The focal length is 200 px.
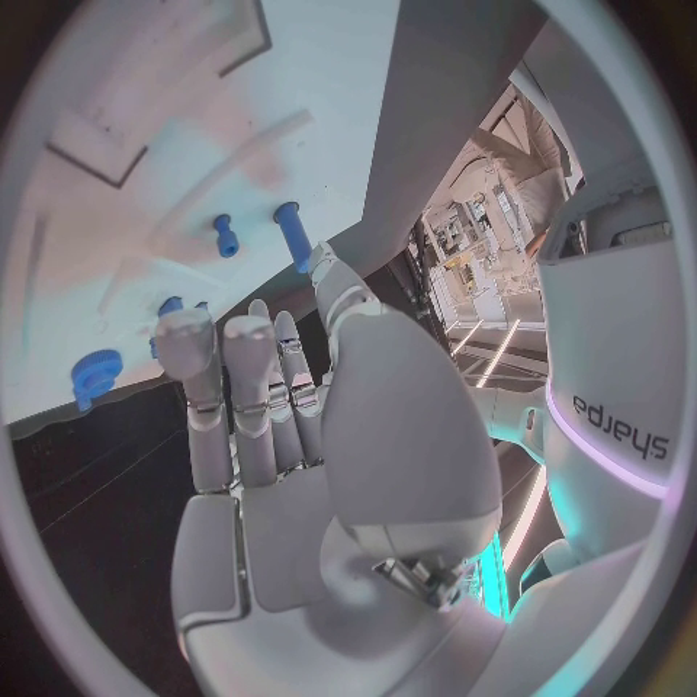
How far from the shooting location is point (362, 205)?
0.209 m

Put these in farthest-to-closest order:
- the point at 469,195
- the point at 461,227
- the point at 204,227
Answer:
the point at 461,227 → the point at 469,195 → the point at 204,227

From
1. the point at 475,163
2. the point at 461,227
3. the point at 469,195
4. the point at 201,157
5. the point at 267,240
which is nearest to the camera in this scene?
the point at 201,157

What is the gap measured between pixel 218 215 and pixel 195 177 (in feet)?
0.104

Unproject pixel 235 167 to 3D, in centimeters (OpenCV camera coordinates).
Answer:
(-5.7, -7.8, 8.1)

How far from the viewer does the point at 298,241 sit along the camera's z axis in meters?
0.132

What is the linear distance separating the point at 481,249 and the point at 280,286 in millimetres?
3517

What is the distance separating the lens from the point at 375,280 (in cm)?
68.2

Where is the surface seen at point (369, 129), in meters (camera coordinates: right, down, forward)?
(0.020, -0.126, 0.108)

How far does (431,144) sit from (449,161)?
0.075 meters

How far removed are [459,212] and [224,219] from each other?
11.783ft

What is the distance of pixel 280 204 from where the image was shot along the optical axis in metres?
0.130

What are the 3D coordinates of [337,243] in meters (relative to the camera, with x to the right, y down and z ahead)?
(-0.006, -0.122, 0.272)

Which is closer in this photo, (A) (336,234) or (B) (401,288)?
(A) (336,234)

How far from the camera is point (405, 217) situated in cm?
32.3

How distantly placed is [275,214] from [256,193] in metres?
0.028

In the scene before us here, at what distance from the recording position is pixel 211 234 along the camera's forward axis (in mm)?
109

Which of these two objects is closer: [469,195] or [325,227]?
[325,227]

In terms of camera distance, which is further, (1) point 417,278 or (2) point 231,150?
(1) point 417,278

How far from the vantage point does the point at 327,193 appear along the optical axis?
15.4cm

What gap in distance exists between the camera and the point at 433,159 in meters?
0.181

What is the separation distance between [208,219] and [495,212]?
3101 mm

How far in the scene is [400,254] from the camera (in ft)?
2.324
